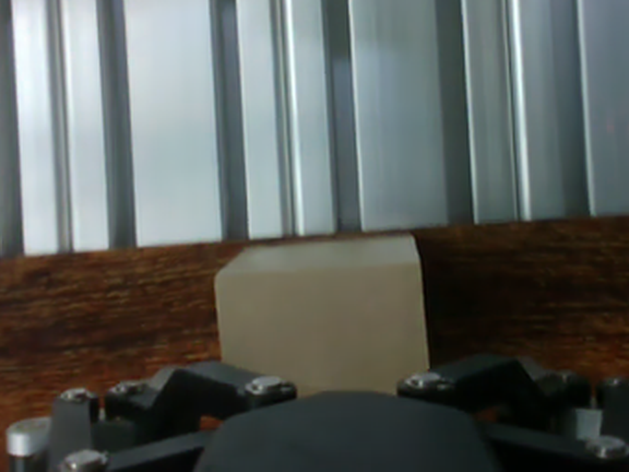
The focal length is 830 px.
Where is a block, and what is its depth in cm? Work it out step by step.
Position in the image: (321, 308)
Endpoints: (218, 326), (422, 311)
Size in pixels = sqrt((422 - 218)^2 + (326 - 311)^2) = 205 px
Actual size: about 5.7 cm
Distance from the camera = focal length * actual size / size in pixels = 830 * 5.7 / 205 = 23.1 cm
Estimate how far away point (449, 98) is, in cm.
29.3
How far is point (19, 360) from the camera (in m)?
0.292
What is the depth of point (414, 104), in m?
0.293
